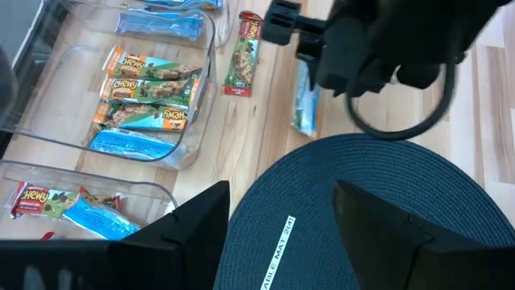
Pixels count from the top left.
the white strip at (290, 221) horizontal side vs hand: right
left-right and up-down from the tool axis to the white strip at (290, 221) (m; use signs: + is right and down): (0.028, 0.139)
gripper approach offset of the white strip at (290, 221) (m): 0.173
